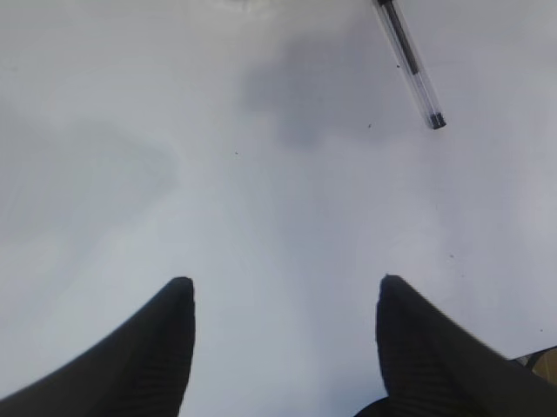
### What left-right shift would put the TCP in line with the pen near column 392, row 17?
Looks like 6.5 centimeters to the right.

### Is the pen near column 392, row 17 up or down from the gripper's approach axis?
Move the gripper up.

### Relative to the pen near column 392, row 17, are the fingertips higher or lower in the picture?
The fingertips are lower in the picture.

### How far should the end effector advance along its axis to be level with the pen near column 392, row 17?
About 18.2 centimeters along the axis.

